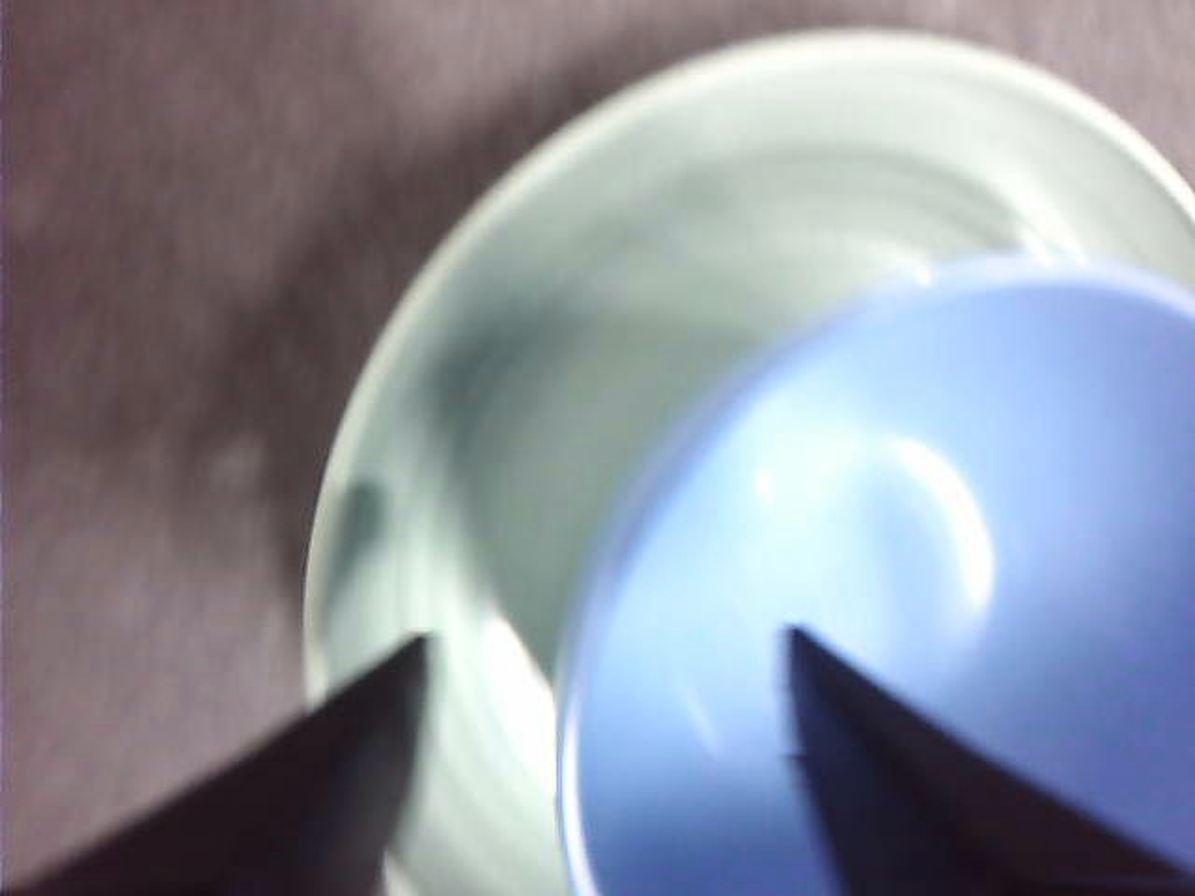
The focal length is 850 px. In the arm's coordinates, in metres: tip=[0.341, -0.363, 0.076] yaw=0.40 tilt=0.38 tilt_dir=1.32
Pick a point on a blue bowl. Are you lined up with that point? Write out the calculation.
Blue bowl: at (943, 484)
Spot straight below the gripper: (564, 588)
Error right in the picture: about 0.079 m
Error up in the picture: about 0.019 m
Picture right, in the arm's axes = (cos(yaw), sin(yaw)) = (cos(0.40), sin(0.40)) = (0.921, 0.389)
Picture up, in the arm's axes = (-sin(yaw), cos(yaw)) = (-0.389, 0.921)
Move = error right * picture right + error up * picture up = 0.079 * (0.921, 0.389) + 0.019 * (-0.389, 0.921) = (0.065, 0.048) m
New position = tip + move = (0.341, -0.363) + (0.065, 0.048) = (0.406, -0.315) m
Length of the move = sqrt(0.065^2 + 0.048^2) = 0.081 m
Lined up (within 0.02 m)? 0.081 >= 0.02, so no
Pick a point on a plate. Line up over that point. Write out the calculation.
Plate: at (777, 176)
Spot straight below the gripper: (564, 588)
Error right in the picture: about 0.041 m
Error up in the picture: about 0.079 m
Picture right, in the arm's axes = (cos(yaw), sin(yaw)) = (cos(0.40), sin(0.40)) = (0.921, 0.389)
Picture up, in the arm's axes = (-sin(yaw), cos(yaw)) = (-0.389, 0.921)
Move = error right * picture right + error up * picture up = 0.041 * (0.921, 0.389) + 0.079 * (-0.389, 0.921) = (0.007, 0.089) m
New position = tip + move = (0.341, -0.363) + (0.007, 0.089) = (0.348, -0.274) m
Length of the move = sqrt(0.007^2 + 0.089^2) = 0.089 m
Lined up to begin with (within 0.02 m)? 0.089 >= 0.02, so no
